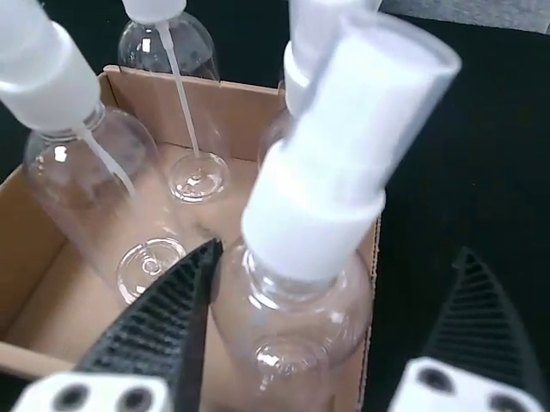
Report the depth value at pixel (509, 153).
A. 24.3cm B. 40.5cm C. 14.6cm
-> A
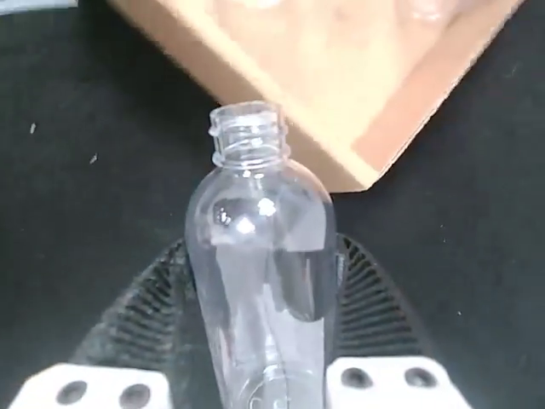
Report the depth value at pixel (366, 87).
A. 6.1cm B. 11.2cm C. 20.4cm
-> C
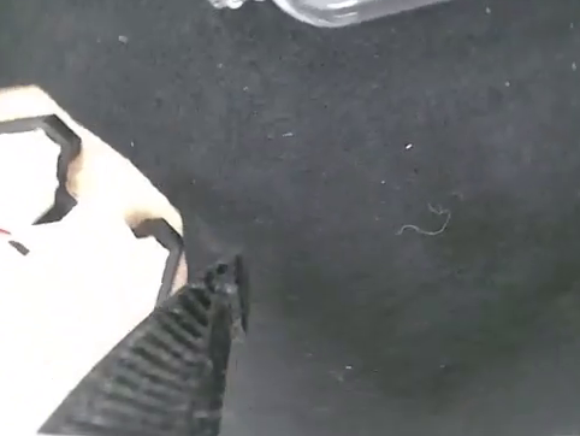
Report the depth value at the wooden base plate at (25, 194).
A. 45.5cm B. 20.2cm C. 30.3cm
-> B
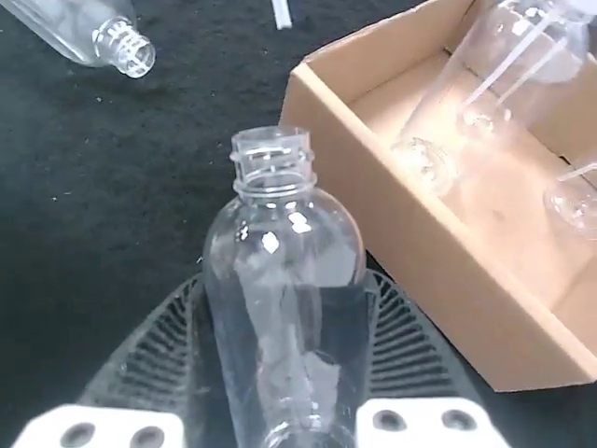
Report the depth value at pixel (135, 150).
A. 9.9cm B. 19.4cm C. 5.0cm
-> B
